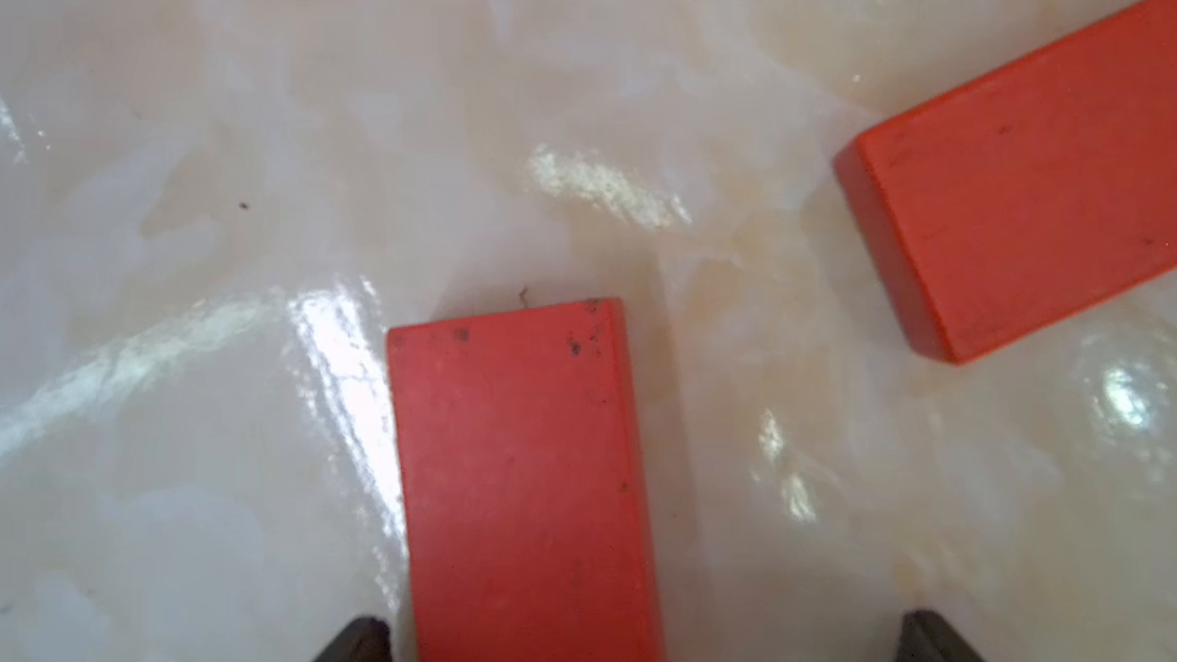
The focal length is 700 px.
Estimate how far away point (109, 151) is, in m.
0.109
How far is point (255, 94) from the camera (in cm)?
10.8
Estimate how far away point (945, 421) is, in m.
0.102
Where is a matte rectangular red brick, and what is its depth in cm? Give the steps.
Position in the image: (528, 564)
Edge pixels: (408, 589), (654, 559)
Span in the image = sqrt((654 - 408)**2 + (589 - 559)**2) = 248 px
Actual span ~ 3.1 cm
Depth = focal length * actual span / span in the image = 700 * 3.1 / 248 = 8.8 cm
